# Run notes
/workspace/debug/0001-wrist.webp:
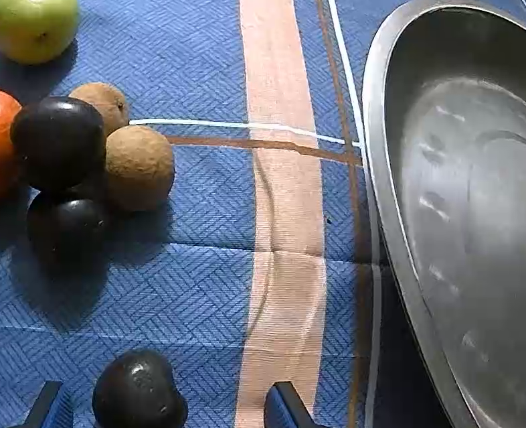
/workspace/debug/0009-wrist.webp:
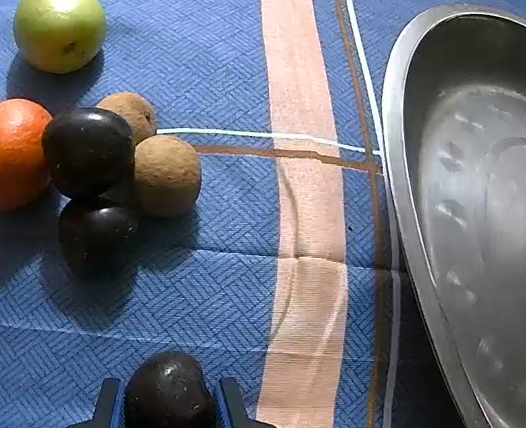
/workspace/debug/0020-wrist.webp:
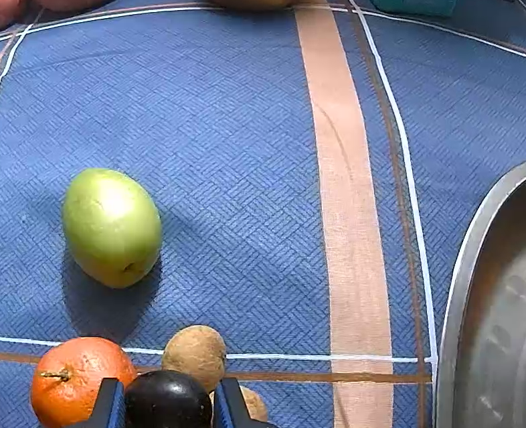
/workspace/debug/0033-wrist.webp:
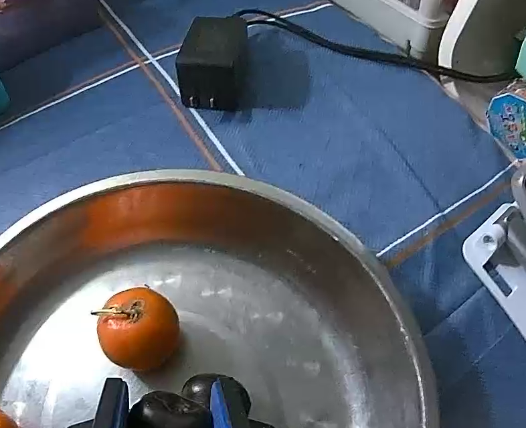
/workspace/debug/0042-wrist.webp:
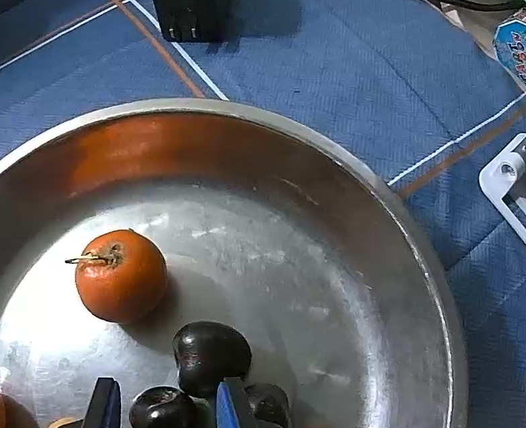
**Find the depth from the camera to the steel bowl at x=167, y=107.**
~170 mm

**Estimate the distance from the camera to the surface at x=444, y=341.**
~127 mm

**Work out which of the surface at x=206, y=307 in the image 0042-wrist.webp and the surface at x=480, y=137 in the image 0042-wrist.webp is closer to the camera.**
the surface at x=206, y=307 in the image 0042-wrist.webp

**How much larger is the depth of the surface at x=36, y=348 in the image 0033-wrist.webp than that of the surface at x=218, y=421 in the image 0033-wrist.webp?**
~74 mm

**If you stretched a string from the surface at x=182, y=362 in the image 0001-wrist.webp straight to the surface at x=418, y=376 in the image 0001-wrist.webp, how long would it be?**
~83 mm

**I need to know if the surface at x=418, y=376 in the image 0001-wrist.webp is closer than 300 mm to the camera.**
yep

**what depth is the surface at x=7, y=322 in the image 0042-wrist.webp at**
~157 mm

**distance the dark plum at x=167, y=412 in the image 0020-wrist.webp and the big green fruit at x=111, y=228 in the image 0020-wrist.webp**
~68 mm

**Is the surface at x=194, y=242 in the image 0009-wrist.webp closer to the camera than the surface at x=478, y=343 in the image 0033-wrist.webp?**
yep

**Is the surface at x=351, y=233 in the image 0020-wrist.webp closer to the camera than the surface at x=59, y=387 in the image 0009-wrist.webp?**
nope

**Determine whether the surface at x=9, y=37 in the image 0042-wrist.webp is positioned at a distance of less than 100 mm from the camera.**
nope

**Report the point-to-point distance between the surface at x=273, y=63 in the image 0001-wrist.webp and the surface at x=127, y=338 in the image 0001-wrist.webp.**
~120 mm

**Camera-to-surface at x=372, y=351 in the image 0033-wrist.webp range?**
~168 mm

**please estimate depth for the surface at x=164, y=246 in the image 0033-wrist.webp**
~204 mm

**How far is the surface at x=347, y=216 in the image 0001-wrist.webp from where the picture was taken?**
~145 mm

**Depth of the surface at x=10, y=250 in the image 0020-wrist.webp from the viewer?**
~166 mm

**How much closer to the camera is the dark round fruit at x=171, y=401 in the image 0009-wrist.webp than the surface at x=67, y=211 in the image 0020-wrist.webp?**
47 mm

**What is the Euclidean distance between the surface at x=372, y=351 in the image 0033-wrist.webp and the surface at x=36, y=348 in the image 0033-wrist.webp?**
~163 mm

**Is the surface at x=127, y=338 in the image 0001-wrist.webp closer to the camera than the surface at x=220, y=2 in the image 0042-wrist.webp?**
yep

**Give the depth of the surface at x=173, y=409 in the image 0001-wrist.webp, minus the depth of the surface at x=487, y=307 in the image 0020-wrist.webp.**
-64 mm

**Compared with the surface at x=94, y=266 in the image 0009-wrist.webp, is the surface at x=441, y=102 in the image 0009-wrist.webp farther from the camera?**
yep

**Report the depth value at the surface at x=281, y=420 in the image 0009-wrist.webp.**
~118 mm

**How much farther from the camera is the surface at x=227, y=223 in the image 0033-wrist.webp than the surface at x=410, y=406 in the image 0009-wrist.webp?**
73 mm

